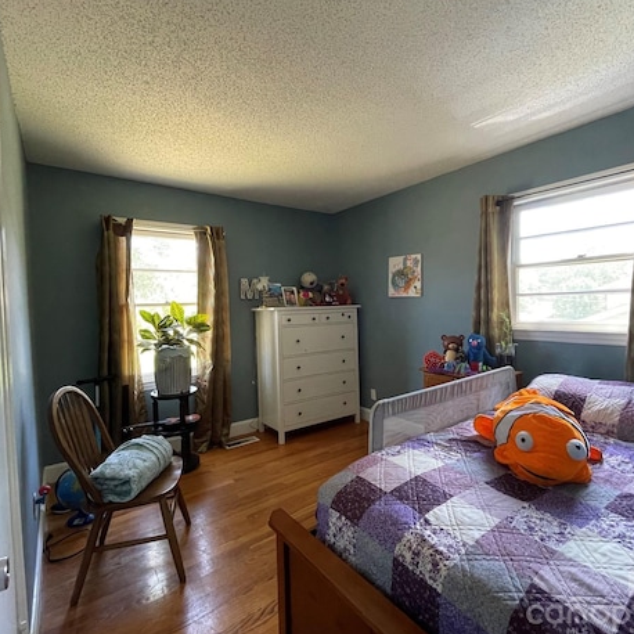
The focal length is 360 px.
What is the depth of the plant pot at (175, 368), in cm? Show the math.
Opposite edges: (173, 345), (173, 395)
Physical span ≈ 38.4 cm
Apparent span = 395 − 345 = 50 px
Depth = focal length × physical span ÷ apparent span = 360 × 38.4 ÷ 50 = 276.5 cm
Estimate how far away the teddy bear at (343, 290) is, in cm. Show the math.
Opposite edges: (340, 276), (346, 305)
Physical span ≈ 32.8 cm
Apparent span = √((346 − 340)² + (305 − 276)²) = 30 px
Depth = focal length × physical span ÷ apparent span = 360 × 32.8 ÷ 30 = 393.6 cm
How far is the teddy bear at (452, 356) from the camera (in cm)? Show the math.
Opposite edges: (451, 334), (451, 372)
Physical span ≈ 29.8 cm
Apparent span = 372 − 334 = 38 px
Depth = focal length × physical span ÷ apparent span = 360 × 29.8 ÷ 38 = 282.3 cm
